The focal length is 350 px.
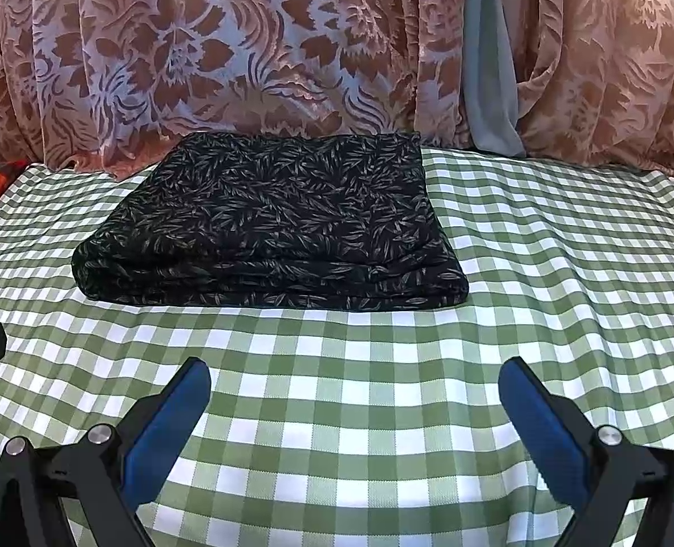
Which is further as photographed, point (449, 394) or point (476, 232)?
point (476, 232)

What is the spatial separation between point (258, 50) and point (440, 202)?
0.951 ft

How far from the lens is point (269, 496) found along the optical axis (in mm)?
141

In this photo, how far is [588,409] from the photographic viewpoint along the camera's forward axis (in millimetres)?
159

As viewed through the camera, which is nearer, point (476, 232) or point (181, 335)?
point (181, 335)

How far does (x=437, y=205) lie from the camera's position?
323 millimetres

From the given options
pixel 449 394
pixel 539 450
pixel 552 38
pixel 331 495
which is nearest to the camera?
pixel 539 450

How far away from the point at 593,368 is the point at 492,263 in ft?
0.39

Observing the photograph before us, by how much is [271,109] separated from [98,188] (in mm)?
265

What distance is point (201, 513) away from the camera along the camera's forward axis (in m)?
0.13

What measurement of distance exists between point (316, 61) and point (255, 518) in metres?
0.45

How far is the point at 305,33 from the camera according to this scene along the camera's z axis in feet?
1.15

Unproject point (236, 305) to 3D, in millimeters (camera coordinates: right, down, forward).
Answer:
(-67, 21, 228)

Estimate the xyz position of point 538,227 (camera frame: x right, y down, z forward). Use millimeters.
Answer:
(195, -44, 298)

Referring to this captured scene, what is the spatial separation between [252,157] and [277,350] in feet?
0.67

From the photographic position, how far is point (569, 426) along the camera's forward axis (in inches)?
2.67

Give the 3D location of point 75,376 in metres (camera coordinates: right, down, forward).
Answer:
(-0.178, 0.071, 0.181)

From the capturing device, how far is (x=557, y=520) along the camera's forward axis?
115 mm

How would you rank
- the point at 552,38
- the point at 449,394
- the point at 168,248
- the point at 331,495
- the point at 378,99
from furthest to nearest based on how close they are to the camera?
the point at 378,99 → the point at 552,38 → the point at 168,248 → the point at 449,394 → the point at 331,495

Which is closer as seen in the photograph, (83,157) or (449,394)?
(449,394)

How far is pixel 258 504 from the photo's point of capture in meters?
0.14

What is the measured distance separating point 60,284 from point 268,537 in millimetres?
275

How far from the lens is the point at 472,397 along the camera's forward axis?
179mm
